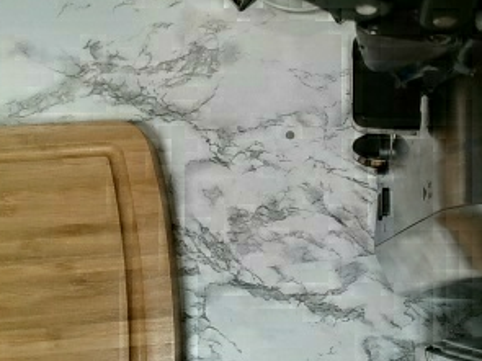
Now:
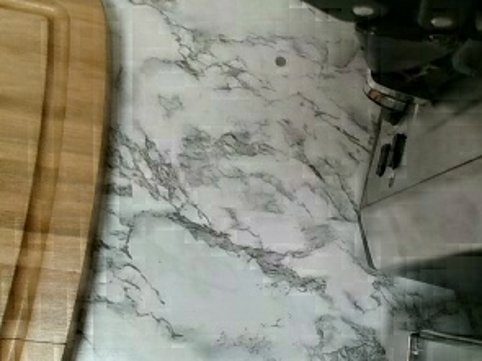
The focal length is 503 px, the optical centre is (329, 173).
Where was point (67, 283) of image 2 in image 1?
[166, 352]
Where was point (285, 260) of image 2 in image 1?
[327, 298]
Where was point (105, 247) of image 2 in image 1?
[189, 317]
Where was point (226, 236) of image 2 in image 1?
[276, 288]
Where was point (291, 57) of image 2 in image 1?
[298, 129]
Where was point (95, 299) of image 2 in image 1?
[190, 358]
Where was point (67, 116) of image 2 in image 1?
[139, 228]
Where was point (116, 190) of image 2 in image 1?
[188, 271]
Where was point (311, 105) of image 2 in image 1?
[322, 164]
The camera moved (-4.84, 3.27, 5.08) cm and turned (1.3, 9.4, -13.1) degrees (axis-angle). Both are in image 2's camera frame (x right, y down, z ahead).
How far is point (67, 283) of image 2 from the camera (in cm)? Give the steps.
Match in image 1: (166, 352)
Lens distortion: small
With the camera's turn undone = (166, 352) rotated by (-1.3, -9.4, 13.1) degrees = (25, 324)
Shift in x = 25 - 67 = -42 px
Pixels from centre = 25 - 329 = -304 px
Depth = (focal length * move right - pixels from centre * move ahead) / shift = (503 * (-4.84) - (-304) * 5.08) / (-42) = (-2434.52 - (-1544.32)) / (-42) = -890.2 / (-42) = 21.2 cm
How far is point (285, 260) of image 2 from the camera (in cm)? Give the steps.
Match in image 1: (327, 298)
Lens distortion: small
With the camera's turn undone = (327, 298) rotated by (-1.3, -9.4, 13.1) degrees = (214, 299)
Shift in x = 214 - 285 = -71 px
Pixels from centre = 214 - 329 = -115 px
Depth = (focal length * move right - pixels from centre * move ahead) / shift = (503 * (-4.84) - (-115) * 5.08) / (-71) = (-2434.52 - (-584.2)) / (-71) = -1850.32 / (-71) = 26.1 cm
